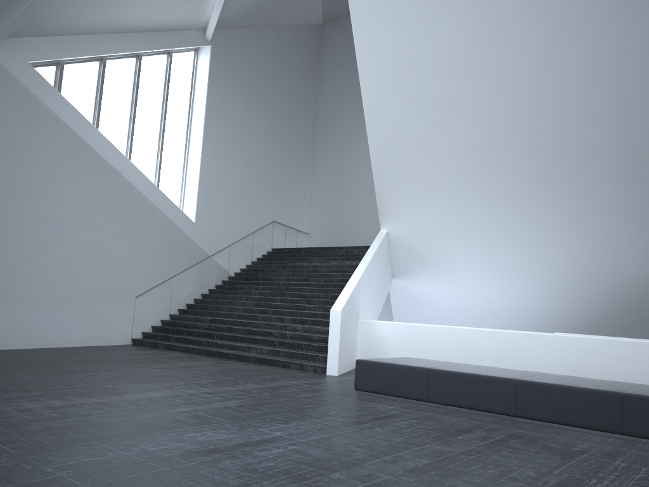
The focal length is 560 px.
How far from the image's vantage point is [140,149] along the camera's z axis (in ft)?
53.1

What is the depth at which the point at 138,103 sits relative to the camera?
633 inches

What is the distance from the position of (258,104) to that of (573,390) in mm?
17293

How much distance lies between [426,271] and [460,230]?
2653 mm

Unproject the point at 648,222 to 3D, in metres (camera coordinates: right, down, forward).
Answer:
(6.32, -0.41, 10.98)

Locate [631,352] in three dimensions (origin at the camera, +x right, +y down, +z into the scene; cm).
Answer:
(506, 180, 927)

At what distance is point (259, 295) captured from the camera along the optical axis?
16940mm

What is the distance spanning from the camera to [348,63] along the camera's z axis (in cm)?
2543

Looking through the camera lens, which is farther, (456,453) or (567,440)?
(567,440)

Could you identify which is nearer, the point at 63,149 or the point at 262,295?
the point at 63,149

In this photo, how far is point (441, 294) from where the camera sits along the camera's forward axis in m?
17.3

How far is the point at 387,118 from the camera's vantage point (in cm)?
1339

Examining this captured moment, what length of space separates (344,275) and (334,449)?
38.8 feet

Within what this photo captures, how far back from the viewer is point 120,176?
1463 cm

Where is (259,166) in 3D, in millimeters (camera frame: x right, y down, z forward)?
(-2471, -2929, 21378)

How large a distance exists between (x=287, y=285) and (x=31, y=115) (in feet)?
27.3

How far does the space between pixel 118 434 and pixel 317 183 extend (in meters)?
21.1

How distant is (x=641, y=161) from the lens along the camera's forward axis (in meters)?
10.2

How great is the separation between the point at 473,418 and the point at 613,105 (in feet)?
20.5

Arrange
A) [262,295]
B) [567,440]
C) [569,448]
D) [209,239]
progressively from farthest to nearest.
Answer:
1. [209,239]
2. [262,295]
3. [567,440]
4. [569,448]

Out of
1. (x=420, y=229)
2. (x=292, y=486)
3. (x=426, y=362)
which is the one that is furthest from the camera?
(x=420, y=229)

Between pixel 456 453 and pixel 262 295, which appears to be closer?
pixel 456 453

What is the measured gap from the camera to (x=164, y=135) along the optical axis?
675 inches
